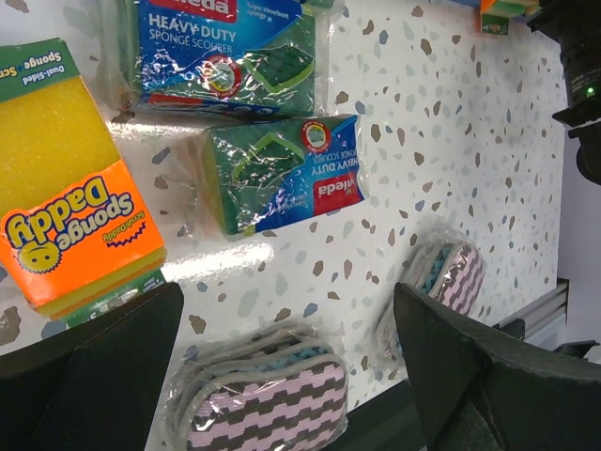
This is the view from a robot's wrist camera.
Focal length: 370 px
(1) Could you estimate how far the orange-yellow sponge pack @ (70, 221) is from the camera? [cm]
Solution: 18.0 centimetres
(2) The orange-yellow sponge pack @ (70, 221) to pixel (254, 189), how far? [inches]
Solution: 4.1 inches
